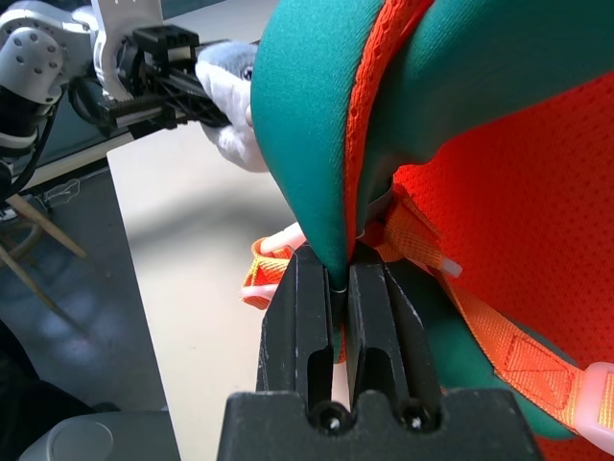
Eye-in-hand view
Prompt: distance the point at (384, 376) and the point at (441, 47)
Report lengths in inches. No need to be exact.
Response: Close to 3 inches.

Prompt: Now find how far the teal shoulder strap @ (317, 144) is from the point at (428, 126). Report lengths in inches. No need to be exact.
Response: Around 1 inch.

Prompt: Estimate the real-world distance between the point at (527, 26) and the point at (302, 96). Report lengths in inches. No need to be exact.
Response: Estimated: 2 inches.

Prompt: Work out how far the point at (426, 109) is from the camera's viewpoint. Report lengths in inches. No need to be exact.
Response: About 3 inches from the camera.

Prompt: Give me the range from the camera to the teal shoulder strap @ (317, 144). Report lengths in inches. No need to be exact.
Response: Roughly 4 inches.

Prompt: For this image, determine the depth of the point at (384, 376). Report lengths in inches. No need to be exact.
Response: Close to 3 inches.

